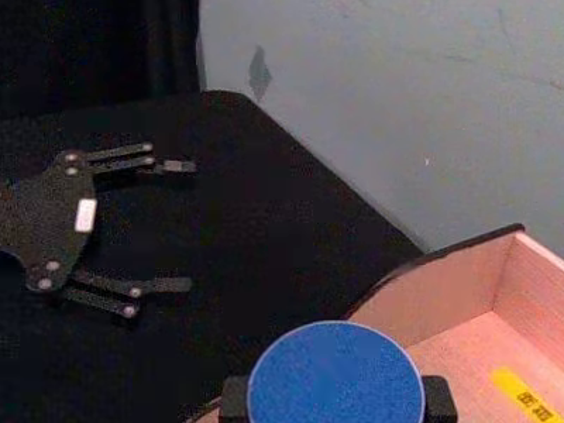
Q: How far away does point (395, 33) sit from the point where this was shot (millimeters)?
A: Roughly 463 mm from the viewpoint.
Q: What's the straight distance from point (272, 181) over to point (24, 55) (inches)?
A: Straight line: 17.5 in.
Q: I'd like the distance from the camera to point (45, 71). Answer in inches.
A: 32.2 in.
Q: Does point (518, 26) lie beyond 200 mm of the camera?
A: Yes.
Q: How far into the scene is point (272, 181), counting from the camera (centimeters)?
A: About 59.2 cm.
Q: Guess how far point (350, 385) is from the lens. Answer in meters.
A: It's roughly 0.148 m from the lens.
